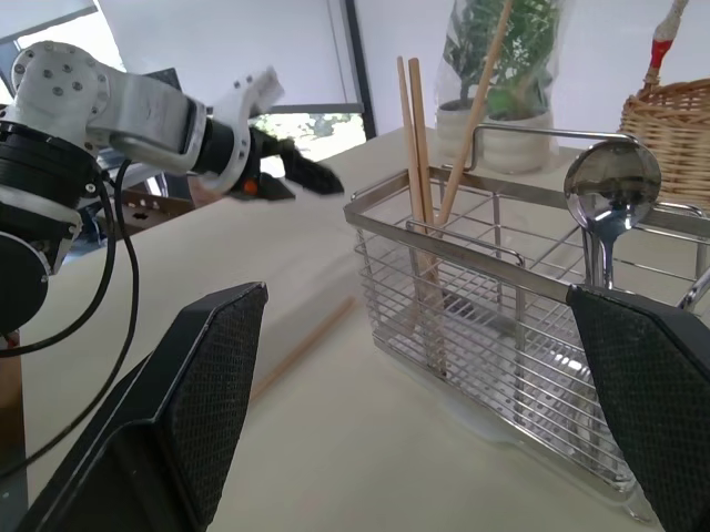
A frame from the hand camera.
Who's farther from the camera here, the surface at <196, 489> or the surface at <30, 144>?
When the surface at <196, 489> and the surface at <30, 144> are compared by camera distance, the farther is the surface at <30, 144>.
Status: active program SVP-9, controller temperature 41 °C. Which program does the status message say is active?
The active program is SVP-9.
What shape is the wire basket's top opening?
Rectangular, with straight sides
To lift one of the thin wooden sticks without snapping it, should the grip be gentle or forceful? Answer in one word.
Gentle
In this image, is the metal spoon at <611, 184> over 4 in away from the camera? Write 1 for yes and 0 for no.
1
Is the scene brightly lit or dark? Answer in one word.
Bright
At what distance from the camera does the surface at <130, 135> appear (inches)?
From where the picture was taken, the surface at <130, 135> is about 12.0 in away.
